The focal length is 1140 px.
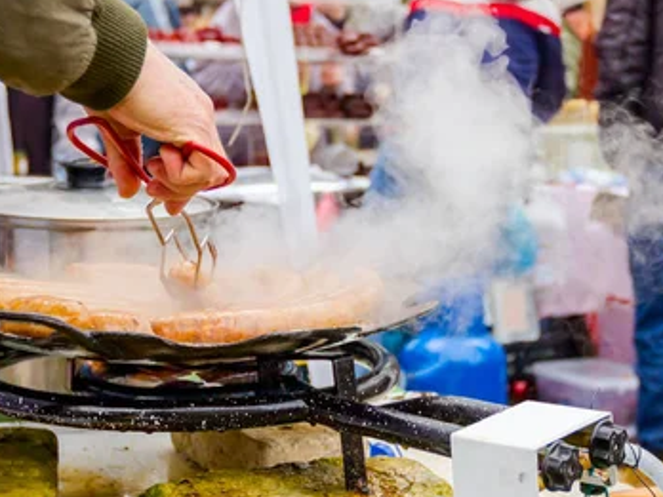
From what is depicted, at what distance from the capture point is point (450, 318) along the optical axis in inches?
191

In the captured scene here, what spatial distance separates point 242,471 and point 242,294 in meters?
0.37

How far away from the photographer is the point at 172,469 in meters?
2.52

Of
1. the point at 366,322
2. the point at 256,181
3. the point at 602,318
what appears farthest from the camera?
the point at 602,318

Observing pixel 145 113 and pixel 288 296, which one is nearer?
pixel 145 113

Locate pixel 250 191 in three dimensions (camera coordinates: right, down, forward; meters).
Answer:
(-0.33, -0.24, 4.74)

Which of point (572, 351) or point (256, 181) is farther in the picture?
point (572, 351)

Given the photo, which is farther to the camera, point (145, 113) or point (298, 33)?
point (298, 33)

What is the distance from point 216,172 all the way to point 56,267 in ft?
2.77

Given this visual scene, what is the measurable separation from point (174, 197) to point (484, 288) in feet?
11.1

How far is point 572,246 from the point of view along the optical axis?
6.01 meters

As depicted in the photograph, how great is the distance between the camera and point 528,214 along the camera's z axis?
5.76 meters

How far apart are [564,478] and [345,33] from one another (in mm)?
5592

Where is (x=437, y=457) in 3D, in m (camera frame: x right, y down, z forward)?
(0.24, 0.48, 2.60)

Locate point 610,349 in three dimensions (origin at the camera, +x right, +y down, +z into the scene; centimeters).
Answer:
(156, 56, 628)

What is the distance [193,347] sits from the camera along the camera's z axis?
6.03ft

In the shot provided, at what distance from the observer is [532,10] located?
5.54 m

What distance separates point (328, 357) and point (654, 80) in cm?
362

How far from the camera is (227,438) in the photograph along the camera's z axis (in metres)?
2.34

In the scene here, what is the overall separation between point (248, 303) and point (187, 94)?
556mm

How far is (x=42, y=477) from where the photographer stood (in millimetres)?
2076

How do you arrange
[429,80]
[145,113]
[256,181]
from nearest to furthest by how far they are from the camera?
[145,113] < [429,80] < [256,181]

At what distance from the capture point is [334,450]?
2.36 meters
